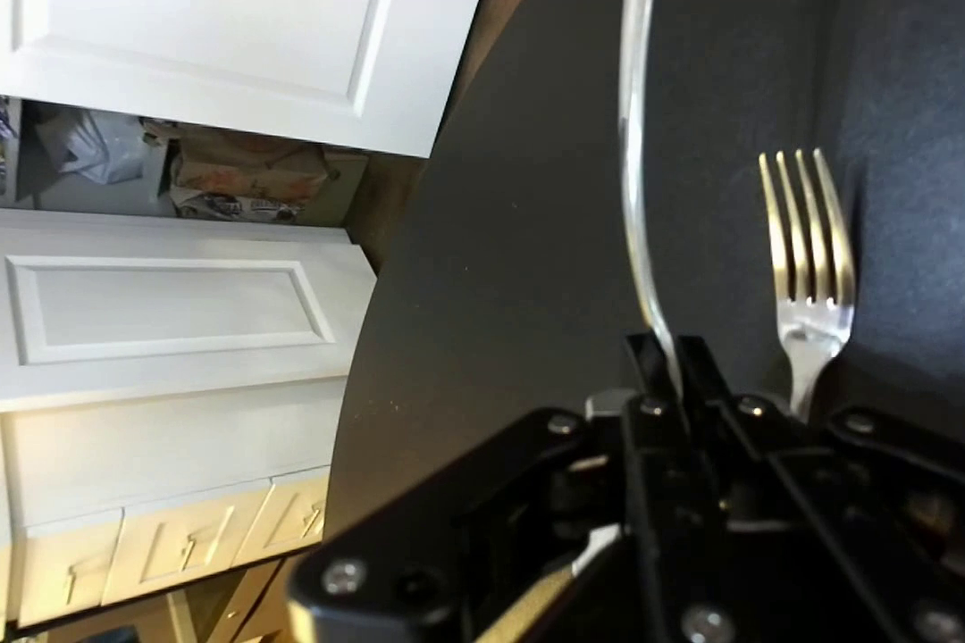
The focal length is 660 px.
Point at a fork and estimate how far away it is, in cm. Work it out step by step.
Location: (816, 288)
Edges: (799, 150), (823, 369)
Size in the image = sqrt((823 - 799)^2 + (369 - 150)^2) = 220 px
Actual size ≈ 6.9 cm
Depth = focal length * actual size / size in the image = 660 * 6.9 / 220 = 20.7 cm
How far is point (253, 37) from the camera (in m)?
1.304
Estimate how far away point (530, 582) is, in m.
0.114
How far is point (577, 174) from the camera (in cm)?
27.9
